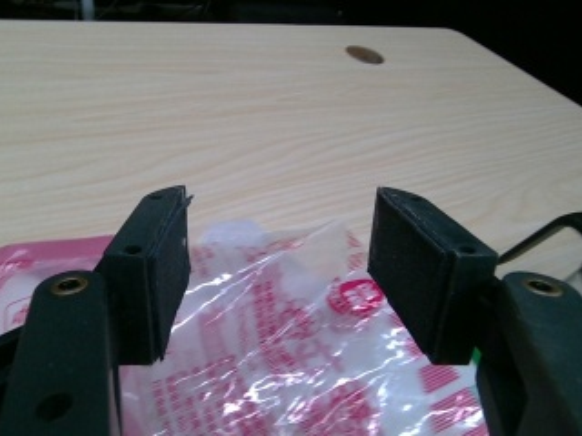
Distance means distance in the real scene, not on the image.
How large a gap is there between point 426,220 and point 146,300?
61 millimetres

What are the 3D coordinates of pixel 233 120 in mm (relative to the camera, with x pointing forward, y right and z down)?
(330, -49, -82)

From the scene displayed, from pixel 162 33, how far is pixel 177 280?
0.40 meters

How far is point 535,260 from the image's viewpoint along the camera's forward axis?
30.4 centimetres

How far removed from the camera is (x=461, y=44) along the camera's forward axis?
2.038 feet

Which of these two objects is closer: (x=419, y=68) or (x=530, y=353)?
(x=530, y=353)

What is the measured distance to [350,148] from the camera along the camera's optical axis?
34.5 cm

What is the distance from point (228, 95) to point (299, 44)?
0.17 metres

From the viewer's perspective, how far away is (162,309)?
0.261 feet

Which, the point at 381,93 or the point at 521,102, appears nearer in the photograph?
the point at 381,93

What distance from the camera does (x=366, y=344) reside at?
0.548ft

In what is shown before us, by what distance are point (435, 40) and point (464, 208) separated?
387 millimetres

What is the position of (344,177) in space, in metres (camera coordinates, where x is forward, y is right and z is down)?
(0.315, 0.041, -0.032)

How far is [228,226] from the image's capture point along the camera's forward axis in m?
0.25

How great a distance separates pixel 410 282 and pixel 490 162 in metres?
0.34

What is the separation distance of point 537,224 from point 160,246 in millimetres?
343

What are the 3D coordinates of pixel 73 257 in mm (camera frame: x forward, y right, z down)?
(178, -103, 19)

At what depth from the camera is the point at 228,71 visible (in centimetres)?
38.8

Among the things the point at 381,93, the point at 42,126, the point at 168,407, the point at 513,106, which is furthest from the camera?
the point at 513,106

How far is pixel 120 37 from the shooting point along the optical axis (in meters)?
0.38

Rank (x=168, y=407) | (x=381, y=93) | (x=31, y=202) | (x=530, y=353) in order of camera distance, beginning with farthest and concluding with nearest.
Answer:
(x=381, y=93) > (x=31, y=202) > (x=168, y=407) > (x=530, y=353)

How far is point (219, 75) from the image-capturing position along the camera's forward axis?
1.238ft

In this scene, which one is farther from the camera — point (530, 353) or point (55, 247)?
point (55, 247)
